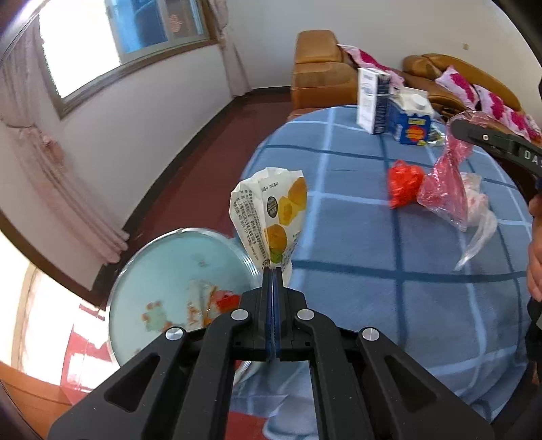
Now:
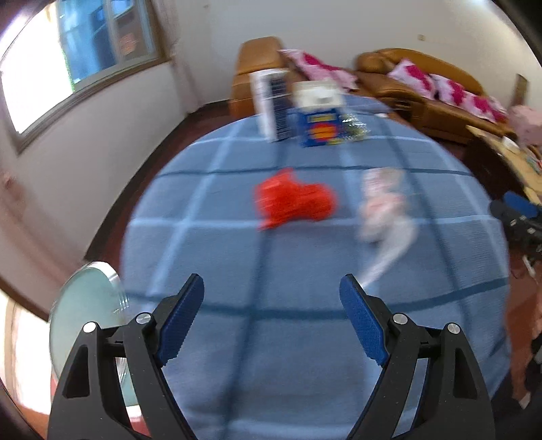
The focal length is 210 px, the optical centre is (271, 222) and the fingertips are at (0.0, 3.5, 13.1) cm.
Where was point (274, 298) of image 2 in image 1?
[411, 264]
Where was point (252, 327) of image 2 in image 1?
[402, 286]
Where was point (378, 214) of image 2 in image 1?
[472, 207]
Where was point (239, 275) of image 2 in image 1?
[381, 244]
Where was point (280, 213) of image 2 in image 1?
[405, 196]
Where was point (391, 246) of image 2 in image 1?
[483, 232]
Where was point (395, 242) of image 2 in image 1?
[485, 229]
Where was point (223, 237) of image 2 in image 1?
[358, 210]
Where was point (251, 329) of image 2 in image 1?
[401, 288]
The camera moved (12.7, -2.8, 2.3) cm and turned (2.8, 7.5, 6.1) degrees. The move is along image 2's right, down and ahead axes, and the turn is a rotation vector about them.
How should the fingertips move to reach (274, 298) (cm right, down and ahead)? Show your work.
Match in image 1: (411, 264)
Lens distortion: too large to triangulate
Depth ≈ 17.8 cm
Right of the camera ≈ 0.2 cm
Down from the camera ≈ 6.8 cm
From the fingertips = (right, down, depth) - fingertips = (0.2, 6.8, 17.8) - (0.0, 3.5, 13.1) = (0.2, 3.3, 4.7) cm
Between the fingers? no
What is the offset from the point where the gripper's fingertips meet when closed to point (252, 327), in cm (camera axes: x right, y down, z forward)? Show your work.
Match in image 1: (402, 286)
Lens distortion: too large to triangulate
Depth ≈ 16.0 cm
Right of the camera ≈ -1.6 cm
Down from the camera ≈ 8.8 cm
From the fingertips = (right, down, depth) - fingertips = (-1.6, 8.8, 16.0) - (0.0, 3.5, 13.1) = (-1.6, 5.3, 2.9) cm
Between the fingers? no
